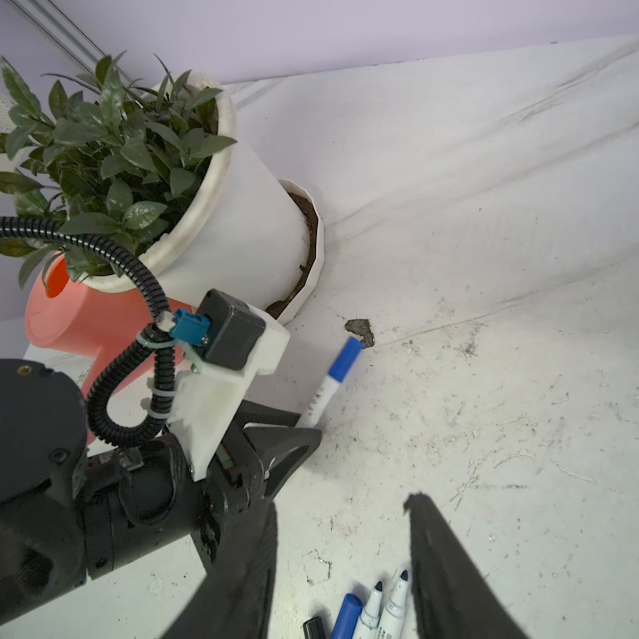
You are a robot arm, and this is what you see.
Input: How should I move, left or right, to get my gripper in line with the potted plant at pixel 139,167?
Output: Left for the potted plant at pixel 139,167.
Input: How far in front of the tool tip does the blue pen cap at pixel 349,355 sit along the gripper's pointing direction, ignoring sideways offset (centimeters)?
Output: 18 cm forward.
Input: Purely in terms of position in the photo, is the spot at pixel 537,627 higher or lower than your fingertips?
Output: The spot at pixel 537,627 is lower in the photo.
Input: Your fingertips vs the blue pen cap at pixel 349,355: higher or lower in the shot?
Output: The fingertips are lower in the shot.
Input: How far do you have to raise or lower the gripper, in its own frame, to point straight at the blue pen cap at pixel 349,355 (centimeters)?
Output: Move 7 cm down.
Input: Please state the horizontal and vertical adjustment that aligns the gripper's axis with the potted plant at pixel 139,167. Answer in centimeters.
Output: You'd move 12 cm left and 6 cm up.
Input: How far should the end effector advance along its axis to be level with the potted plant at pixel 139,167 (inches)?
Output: Approx. 6 in.
